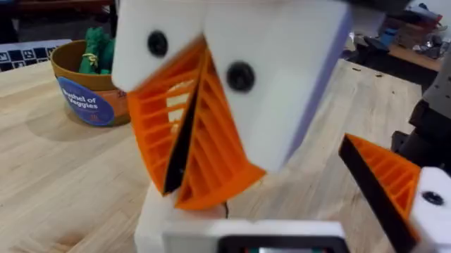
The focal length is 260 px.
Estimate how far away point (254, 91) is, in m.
0.097
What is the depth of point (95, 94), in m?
0.366
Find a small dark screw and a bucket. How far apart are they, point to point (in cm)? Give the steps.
Small dark screw: pixel (157, 41), depth ~ 11.6 cm
Bucket: pixel (96, 100), depth ~ 37.4 cm
Offset in the image plane ~ 15.5 cm
Depth offset = 37.4 - 11.6 = 25.8 cm
Straight-line distance = sqrt(offset in the image plane**2 + depth offset**2) = sqrt(15.5**2 + 25.8**2) = 30.1 cm
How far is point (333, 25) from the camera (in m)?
0.078
